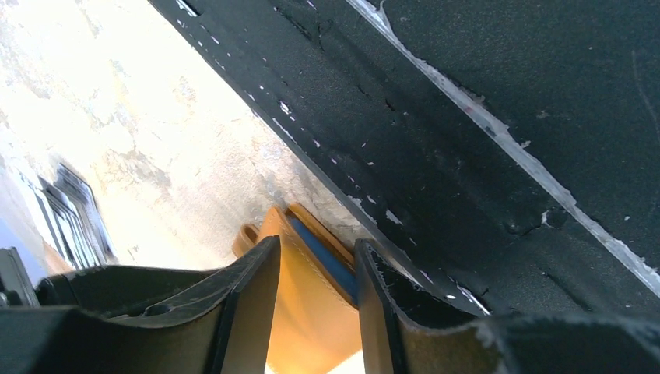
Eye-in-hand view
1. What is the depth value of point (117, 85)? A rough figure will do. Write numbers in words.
Twenty-one centimetres
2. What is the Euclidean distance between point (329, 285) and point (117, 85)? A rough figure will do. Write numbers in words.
Eighteen centimetres
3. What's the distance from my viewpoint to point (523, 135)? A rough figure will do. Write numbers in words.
Nine centimetres
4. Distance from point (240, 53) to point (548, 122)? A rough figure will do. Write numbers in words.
Eleven centimetres
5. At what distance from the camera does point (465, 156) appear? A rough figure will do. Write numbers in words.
Ten centimetres
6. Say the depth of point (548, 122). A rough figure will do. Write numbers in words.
Eight centimetres
